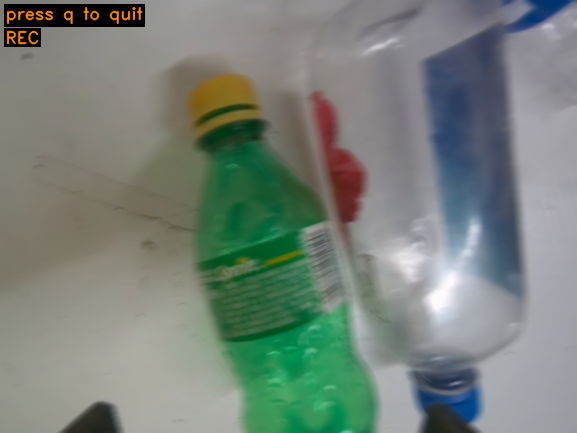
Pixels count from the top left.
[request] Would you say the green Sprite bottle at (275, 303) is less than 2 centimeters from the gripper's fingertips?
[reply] nope
